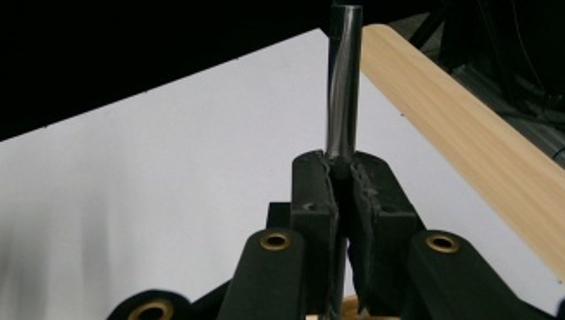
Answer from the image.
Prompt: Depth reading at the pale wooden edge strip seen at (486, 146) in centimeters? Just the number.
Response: 37.2

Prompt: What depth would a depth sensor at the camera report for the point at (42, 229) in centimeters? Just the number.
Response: 37.4

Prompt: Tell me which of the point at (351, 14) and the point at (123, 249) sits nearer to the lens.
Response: point at (351, 14)

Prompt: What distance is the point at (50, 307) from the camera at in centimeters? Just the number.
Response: 32.0

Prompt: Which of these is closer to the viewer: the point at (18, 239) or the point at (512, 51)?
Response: point at (18, 239)

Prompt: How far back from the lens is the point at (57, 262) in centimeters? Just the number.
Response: 34.7

